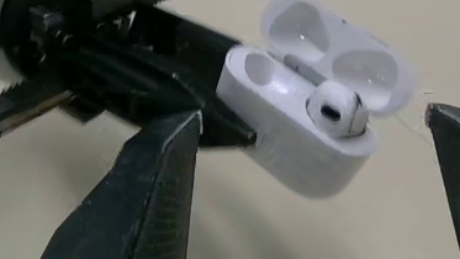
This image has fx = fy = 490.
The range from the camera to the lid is fourteen centimetres.
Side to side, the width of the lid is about two centimetres.
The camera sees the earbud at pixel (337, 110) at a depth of twelve centimetres.
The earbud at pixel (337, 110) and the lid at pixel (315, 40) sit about three centimetres from each other.
